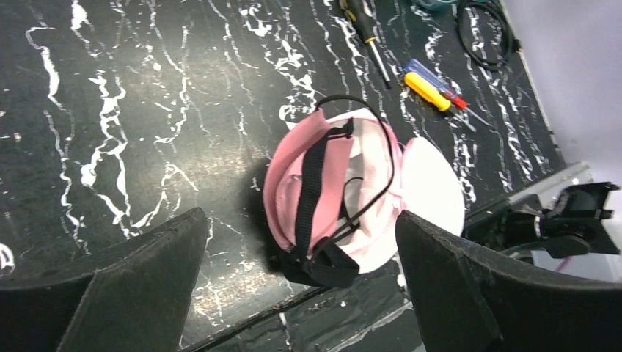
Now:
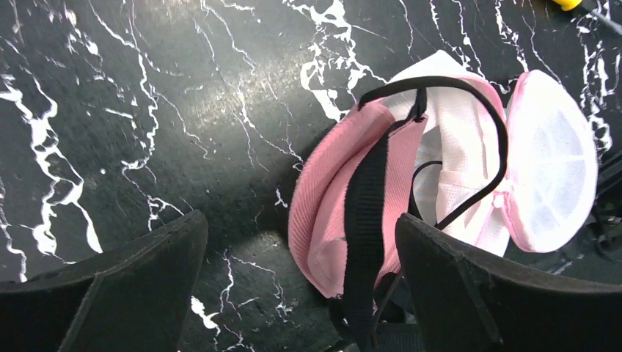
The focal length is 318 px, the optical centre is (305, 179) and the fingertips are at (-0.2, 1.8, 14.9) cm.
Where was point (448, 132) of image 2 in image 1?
[367, 157]
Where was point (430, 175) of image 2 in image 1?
[355, 188]
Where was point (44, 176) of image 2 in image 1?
[102, 133]
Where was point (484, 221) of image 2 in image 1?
[388, 216]
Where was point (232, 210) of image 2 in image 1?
[221, 185]
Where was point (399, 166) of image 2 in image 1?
[335, 167]
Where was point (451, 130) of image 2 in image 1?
[368, 155]
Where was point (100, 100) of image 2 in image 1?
[153, 96]
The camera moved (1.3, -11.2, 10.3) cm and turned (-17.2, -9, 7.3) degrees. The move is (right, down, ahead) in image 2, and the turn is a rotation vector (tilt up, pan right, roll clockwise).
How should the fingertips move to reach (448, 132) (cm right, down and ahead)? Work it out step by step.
Match in image 1: (367, 157)
Lens distortion: small
Corrected for the turn = (367, 157) rotated by (17.2, 9, -7.3) degrees = (418, 40)
Shift in y = 40 − 132 = -92 px
Pixels from centre = 40 − 179 = -139 px
Depth = (focal length × move down − pixels from centre × move ahead) ÷ shift = (318 × (-11.2) − (-139) × 10.3) ÷ (-92) = (-3561.6 − (-1431.7)) ÷ (-92) = -2129.9 ÷ (-92) = 23.2 cm
Right of the camera = (x − centre x) × depth ÷ focal length = (448 − 305) × 23.2 ÷ 318 = 10.4 cm
Down from the camera = (y − centre y) × depth ÷ focal length = (132 − 179) × 23.2 ÷ 318 = -3.4 cm
Offset = (right, down, depth) − fingertips = (10.4, -3.4, 23.2) − (-0.2, 1.8, 14.9) = (10.6, -5.2, 8.3) cm
If I closed now, would that point be between the fingertips? no
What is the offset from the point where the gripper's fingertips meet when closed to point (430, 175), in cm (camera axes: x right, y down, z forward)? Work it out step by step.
Match in image 1: (355, 188)
Lens distortion: small
Corrected for the turn = (355, 188) rotated by (17.2, 9, -7.3) degrees = (406, 78)
Shift in y = 78 − 175 = -97 px
Pixels from centre = 78 − 179 = -101 px
Depth = (focal length × move down − pixels from centre × move ahead) ÷ shift = (318 × (-11.2) − (-101) × 10.3) ÷ (-97) = (-3561.6 − (-1040.3)) ÷ (-97) = -2521.3 ÷ (-97) = 26.0 cm
Right of the camera = (x − centre x) × depth ÷ focal length = (430 − 305) × 26.0 ÷ 318 = 10.2 cm
Down from the camera = (y − centre y) × depth ÷ focal length = (175 − 179) × 26.0 ÷ 318 = -0.3 cm
Offset = (right, down, depth) − fingertips = (10.2, -0.3, 26.0) − (-0.2, 1.8, 14.9) = (10.4, -2.1, 11.1) cm
If I closed now, would that point be between the fingertips? no
